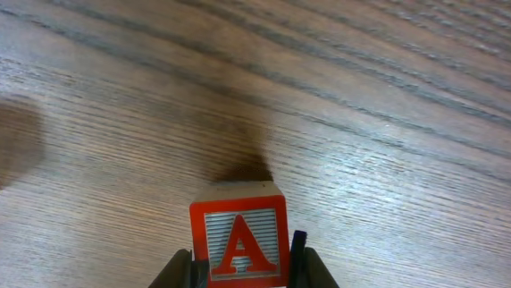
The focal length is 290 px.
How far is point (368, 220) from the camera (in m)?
0.131
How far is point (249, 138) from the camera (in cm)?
10.7
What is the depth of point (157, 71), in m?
0.093
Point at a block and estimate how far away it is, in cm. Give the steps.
Position in the image: (238, 211)
Opposite edges: (193, 240), (287, 232)
Span in the image = √((287 - 193)² + (240 - 232)²) = 94 px
Real span ≈ 3.0 cm
Distance from the camera = focal length × real span / span in the image = 290 × 3.0 / 94 = 9.3 cm
